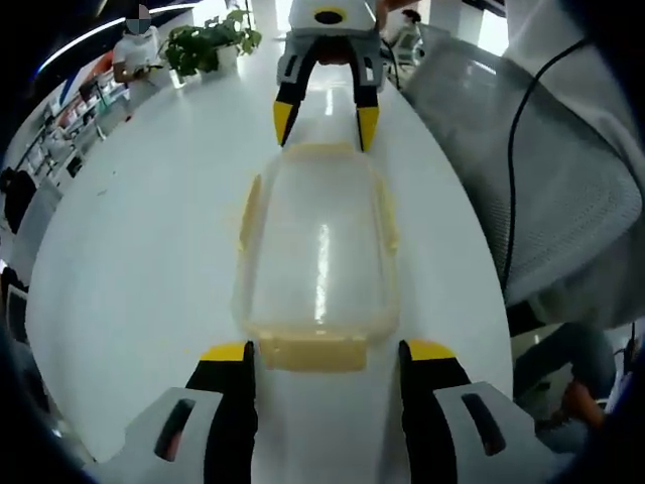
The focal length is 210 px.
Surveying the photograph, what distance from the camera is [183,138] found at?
269mm

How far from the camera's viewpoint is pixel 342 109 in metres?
0.283

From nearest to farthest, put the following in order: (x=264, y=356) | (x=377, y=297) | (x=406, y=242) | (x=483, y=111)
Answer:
1. (x=264, y=356)
2. (x=377, y=297)
3. (x=406, y=242)
4. (x=483, y=111)

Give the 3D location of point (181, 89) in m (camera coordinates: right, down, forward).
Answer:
(-0.605, -0.636, 0.551)

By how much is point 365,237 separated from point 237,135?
23.0 cm

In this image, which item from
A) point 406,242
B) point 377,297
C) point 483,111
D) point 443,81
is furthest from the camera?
point 443,81

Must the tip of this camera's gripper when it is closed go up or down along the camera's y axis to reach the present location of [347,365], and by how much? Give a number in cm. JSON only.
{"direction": "down", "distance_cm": 2.5}

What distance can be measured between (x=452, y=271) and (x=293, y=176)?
16.4 centimetres

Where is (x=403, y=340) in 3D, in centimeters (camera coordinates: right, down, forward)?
(4.6, 6.0, 11.6)

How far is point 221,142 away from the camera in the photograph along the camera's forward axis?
24.5 centimetres

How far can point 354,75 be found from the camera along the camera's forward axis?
0.559 ft

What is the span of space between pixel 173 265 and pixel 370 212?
0.581 feet

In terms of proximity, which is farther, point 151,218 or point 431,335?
point 151,218

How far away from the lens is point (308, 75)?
0.172 m

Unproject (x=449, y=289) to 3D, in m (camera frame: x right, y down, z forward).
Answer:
(0.091, 0.035, 0.139)

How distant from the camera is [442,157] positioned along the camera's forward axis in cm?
22.2

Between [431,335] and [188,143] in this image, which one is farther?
[188,143]

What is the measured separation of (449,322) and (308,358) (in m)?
0.100

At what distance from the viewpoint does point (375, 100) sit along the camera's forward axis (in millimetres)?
174

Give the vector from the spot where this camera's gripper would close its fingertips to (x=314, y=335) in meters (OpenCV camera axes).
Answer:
(-0.006, 0.007, 0.001)

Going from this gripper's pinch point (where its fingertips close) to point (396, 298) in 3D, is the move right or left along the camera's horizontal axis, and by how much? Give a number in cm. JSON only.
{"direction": "right", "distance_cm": 4.9}

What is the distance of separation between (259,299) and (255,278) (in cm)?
1.6

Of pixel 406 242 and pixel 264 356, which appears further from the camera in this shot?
pixel 406 242

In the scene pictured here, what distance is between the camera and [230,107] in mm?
319

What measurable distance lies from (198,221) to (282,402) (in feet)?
0.550

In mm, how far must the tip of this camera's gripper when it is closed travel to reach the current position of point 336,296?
22

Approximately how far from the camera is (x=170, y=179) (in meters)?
0.211
